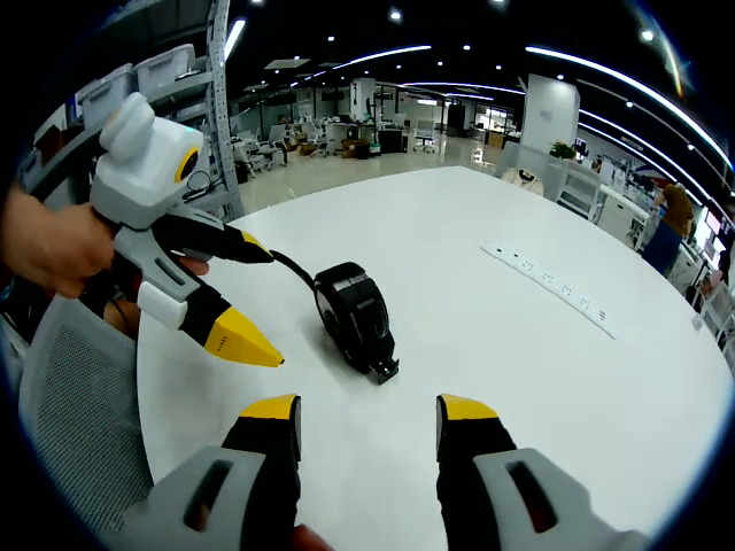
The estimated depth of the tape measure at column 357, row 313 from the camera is 19.7 cm.
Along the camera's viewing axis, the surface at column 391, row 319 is 27.9 cm out.
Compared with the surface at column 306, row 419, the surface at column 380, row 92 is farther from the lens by 446.5 cm.
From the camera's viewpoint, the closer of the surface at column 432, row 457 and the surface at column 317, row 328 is the surface at column 432, row 457.
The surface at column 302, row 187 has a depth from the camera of 300.5 cm.
